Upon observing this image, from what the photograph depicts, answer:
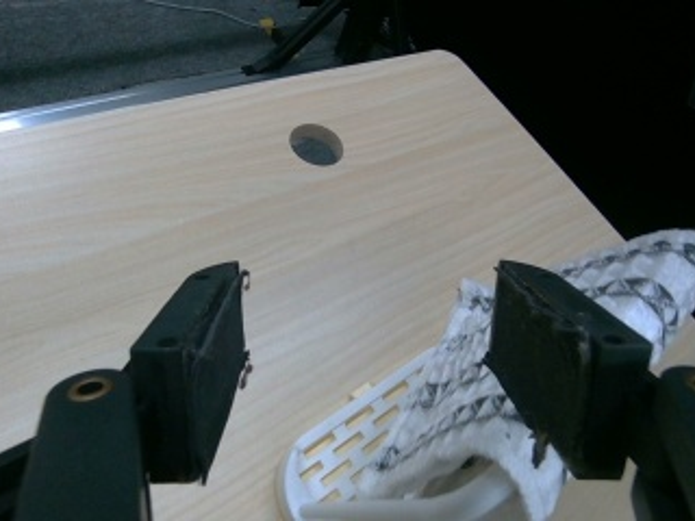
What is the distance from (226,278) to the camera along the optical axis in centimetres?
9.2

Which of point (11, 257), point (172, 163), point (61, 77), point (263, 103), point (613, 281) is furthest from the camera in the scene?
point (61, 77)

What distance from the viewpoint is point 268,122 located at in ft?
1.346

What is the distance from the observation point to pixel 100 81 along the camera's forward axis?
1189 millimetres

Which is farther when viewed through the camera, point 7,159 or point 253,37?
point 253,37

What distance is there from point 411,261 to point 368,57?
1.252 m

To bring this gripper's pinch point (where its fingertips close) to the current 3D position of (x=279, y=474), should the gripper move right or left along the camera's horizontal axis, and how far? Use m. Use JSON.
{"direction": "left", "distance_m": 0.045}

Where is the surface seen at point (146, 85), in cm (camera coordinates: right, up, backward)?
(-53.8, 46.8, -123.1)

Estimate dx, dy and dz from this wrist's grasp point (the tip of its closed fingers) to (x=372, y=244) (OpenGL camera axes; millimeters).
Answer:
(13, 20, -267)

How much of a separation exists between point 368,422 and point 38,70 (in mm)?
1296

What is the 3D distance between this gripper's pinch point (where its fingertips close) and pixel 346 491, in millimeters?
201

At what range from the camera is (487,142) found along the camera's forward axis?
19.40 inches

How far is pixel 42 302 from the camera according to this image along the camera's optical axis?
0.906 feet

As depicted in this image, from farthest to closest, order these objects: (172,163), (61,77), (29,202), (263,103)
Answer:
1. (61,77)
2. (263,103)
3. (172,163)
4. (29,202)

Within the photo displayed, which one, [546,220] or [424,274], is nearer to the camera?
[424,274]

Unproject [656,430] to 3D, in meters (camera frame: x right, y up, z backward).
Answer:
(0.042, -0.023, -0.064)

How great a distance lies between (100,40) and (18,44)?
19.8 cm

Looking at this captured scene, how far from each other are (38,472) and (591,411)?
7.3 centimetres

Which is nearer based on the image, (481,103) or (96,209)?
(96,209)

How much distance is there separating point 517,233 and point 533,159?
110 mm

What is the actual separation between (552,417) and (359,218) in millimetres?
317

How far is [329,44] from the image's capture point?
152.8cm

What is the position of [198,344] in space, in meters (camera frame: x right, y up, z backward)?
(-0.023, -0.013, -0.072)

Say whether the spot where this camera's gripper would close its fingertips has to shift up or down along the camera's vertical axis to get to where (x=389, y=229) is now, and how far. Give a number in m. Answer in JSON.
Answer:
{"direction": "up", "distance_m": 0.033}

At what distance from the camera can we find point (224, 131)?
0.390 m

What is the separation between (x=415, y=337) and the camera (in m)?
0.349

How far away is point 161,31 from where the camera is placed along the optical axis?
135.1cm
